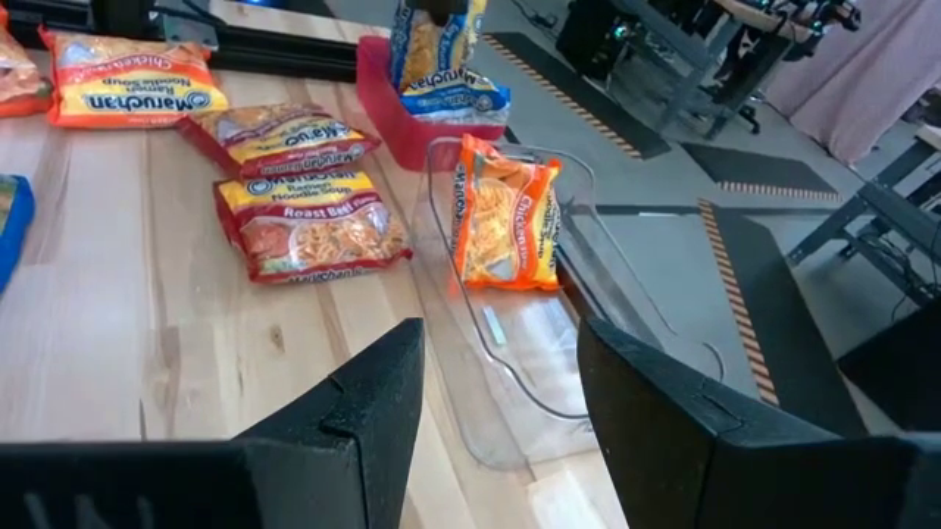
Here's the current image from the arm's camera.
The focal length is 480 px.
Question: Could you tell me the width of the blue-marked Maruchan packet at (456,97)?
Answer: About 5.5 cm.

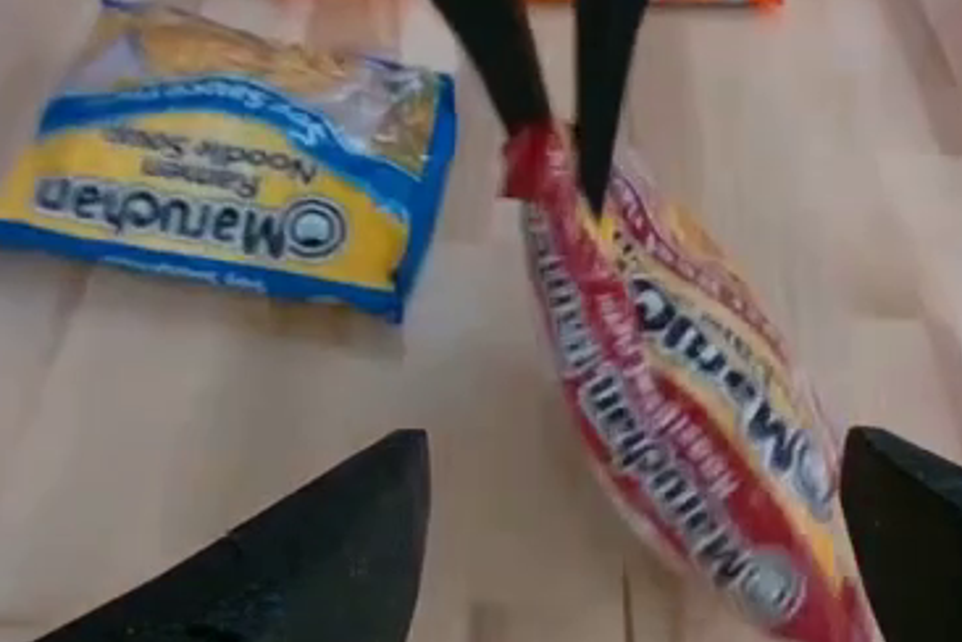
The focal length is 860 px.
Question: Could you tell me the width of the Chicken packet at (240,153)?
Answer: About 13.1 cm.

